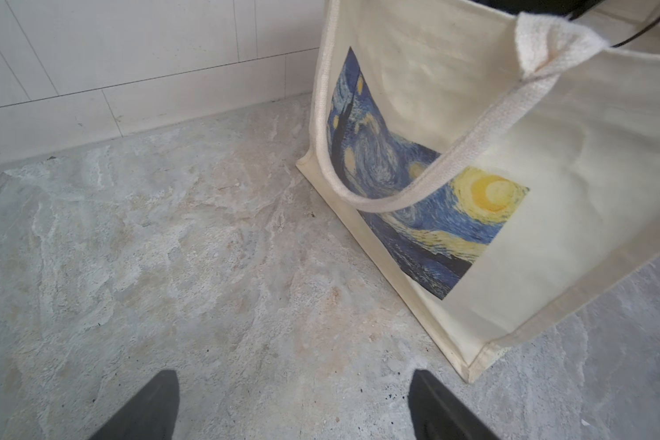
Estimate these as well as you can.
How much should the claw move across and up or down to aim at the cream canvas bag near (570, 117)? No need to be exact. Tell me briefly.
It needs 6in to the right and 2in up.
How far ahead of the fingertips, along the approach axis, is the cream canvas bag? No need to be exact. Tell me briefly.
4in more.
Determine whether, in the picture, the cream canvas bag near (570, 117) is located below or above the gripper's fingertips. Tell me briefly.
In the picture, the cream canvas bag near (570, 117) is above the gripper's fingertips.
